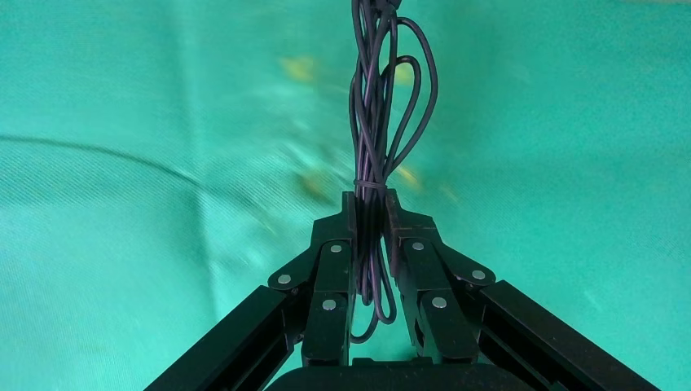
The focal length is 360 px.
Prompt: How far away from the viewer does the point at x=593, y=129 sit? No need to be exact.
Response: 24 cm.

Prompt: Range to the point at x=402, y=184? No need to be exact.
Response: 22 cm.

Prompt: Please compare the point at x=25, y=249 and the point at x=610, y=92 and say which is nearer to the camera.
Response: The point at x=25, y=249.

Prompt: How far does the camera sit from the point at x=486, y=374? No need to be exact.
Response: 7 cm.

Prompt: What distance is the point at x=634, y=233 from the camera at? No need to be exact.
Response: 26 cm.

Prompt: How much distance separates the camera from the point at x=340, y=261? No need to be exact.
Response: 11 cm.

